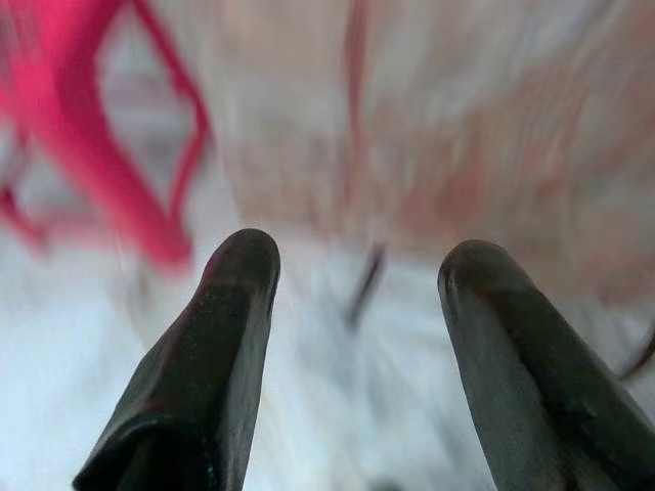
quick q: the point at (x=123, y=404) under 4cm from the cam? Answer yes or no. no
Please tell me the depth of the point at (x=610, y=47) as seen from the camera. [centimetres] around 25.1cm
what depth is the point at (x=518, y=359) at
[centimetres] around 6.5cm
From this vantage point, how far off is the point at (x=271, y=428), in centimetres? around 71.6cm
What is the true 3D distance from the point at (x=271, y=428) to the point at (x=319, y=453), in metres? around 0.093m
